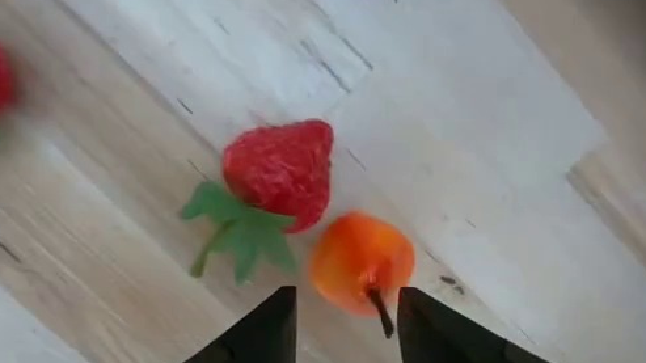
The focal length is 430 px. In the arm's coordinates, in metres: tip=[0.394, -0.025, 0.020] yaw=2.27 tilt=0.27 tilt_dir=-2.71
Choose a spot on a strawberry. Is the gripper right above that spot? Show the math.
Strawberry: pixel (279, 169)
Spot straight below the gripper: (341, 291)
Gap right in the picture ≈ -0.018 m
Gap up in the picture ≈ 0.035 m
Picture right, in the arm's axes = (cos(yaw), sin(yaw)) = (cos(2.27), sin(2.27)) = (-0.644, 0.765)
Picture up, in the arm's axes = (-sin(yaw), cos(yaw)) = (-0.765, -0.644)
Move = gap right * picture right + gap up * picture up = -0.018 * (-0.644, 0.765) + 0.035 * (-0.765, -0.644) = (-0.015, -0.036) m
Target = tip + move = (0.394, -0.025) + (-0.015, -0.036) = (0.379, -0.061) m
Distance to move = sqrt((-0.015)^2 + (-0.036)^2) = 0.039 m
Lined up (within 0.02 m)? 0.039 >= 0.02, so no
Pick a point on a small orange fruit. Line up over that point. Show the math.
Small orange fruit: pixel (362, 260)
Spot straight below the gripper: (341, 291)
Gap right in the picture ≈ 0.006 m
Gap up in the picture ≈ 0.009 m
Picture right, in the arm's axes = (cos(yaw), sin(yaw)) = (cos(2.27), sin(2.27)) = (-0.644, 0.765)
Picture up, in the arm's axes = (-sin(yaw), cos(yaw)) = (-0.765, -0.644)
Move = gap right * picture right + gap up * picture up = 0.006 * (-0.644, 0.765) + 0.009 * (-0.765, -0.644) = (-0.011, -0.001) m
Target = tip + move = (0.394, -0.025) + (-0.011, -0.001) = (0.383, -0.026) m
Distance to move = sqrt((-0.011)^2 + (-0.001)^2) = 0.011 m
Already lined up (within 0.02 m)? 0.011 < 0.02, so yes
